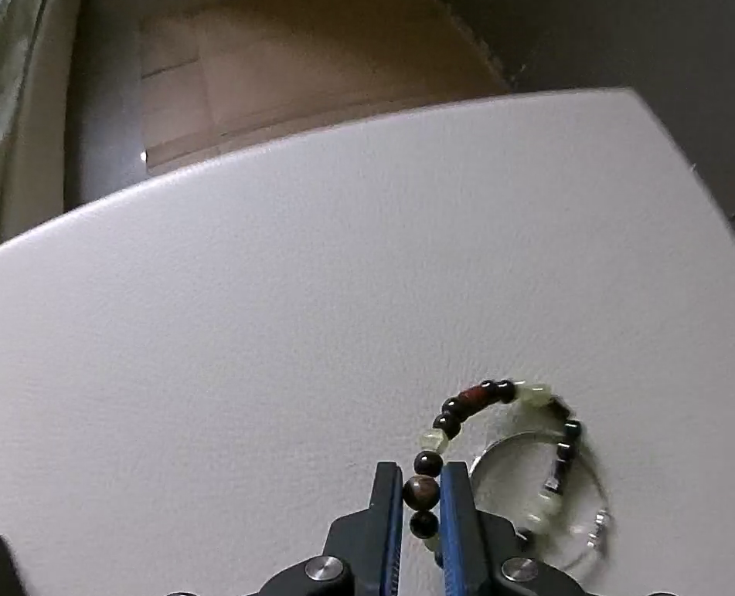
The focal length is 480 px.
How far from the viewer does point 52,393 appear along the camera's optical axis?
140mm

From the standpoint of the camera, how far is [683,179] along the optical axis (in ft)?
0.65

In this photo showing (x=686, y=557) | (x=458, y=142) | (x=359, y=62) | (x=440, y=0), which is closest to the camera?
(x=686, y=557)

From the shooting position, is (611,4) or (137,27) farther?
(137,27)

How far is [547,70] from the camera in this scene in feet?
2.42

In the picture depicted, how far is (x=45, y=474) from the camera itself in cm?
12.8

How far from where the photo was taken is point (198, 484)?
0.437ft

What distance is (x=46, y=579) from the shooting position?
4.46 inches

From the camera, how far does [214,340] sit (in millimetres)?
153

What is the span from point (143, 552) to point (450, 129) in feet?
0.66

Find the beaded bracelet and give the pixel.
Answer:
[495, 435]

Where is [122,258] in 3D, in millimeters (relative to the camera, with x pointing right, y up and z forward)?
(-93, 17, 163)

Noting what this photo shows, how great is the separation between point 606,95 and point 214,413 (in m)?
0.24

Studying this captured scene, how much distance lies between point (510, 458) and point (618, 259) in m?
0.10

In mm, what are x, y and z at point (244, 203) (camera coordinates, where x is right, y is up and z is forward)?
(-47, 37, 176)

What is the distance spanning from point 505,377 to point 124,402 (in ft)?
0.42

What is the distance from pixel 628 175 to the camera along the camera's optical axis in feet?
0.64

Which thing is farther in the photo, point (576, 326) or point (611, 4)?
point (611, 4)
